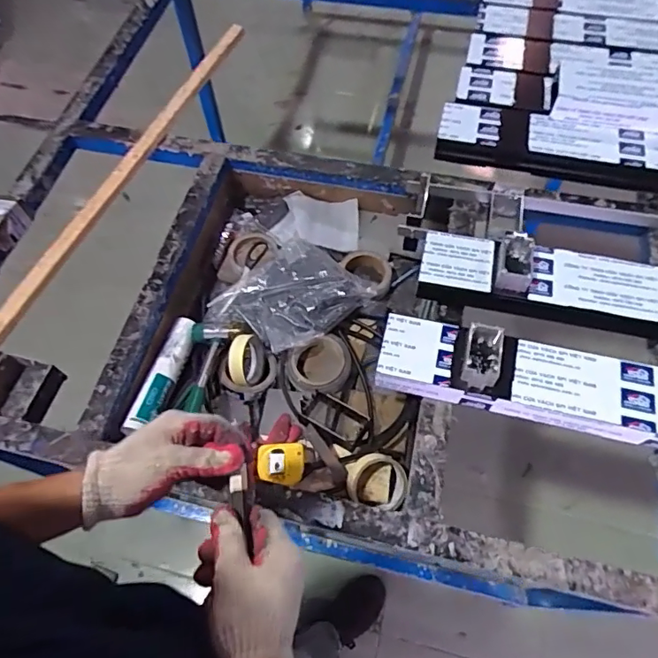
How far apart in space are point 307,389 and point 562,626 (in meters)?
1.018

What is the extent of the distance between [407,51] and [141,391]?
209.1cm

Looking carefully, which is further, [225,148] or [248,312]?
[225,148]

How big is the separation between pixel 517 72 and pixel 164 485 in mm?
1004

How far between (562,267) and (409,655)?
106.2 centimetres

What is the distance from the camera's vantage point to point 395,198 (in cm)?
98.7

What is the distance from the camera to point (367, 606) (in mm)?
1302

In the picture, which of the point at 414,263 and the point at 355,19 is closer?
the point at 414,263

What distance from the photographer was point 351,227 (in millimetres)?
1014

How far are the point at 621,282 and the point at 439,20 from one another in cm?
213.4

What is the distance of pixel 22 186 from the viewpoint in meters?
0.995

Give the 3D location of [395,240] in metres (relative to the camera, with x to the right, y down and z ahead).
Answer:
(0.128, -0.171, 0.974)

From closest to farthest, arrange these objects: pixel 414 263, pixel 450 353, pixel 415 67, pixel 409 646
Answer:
1. pixel 450 353
2. pixel 414 263
3. pixel 409 646
4. pixel 415 67

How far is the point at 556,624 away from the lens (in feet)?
4.225

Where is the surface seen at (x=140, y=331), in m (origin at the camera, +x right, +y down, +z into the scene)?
(-0.306, 0.004, 0.821)

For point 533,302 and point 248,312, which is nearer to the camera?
point 533,302

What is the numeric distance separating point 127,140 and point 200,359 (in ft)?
1.672

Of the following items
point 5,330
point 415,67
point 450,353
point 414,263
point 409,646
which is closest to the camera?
point 450,353

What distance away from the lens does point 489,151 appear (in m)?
0.923

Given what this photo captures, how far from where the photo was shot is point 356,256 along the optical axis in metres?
0.958

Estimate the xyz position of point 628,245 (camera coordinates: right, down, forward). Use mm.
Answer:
(542, -151, 917)

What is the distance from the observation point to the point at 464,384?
69.5 cm

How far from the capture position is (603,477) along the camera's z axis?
1.390m
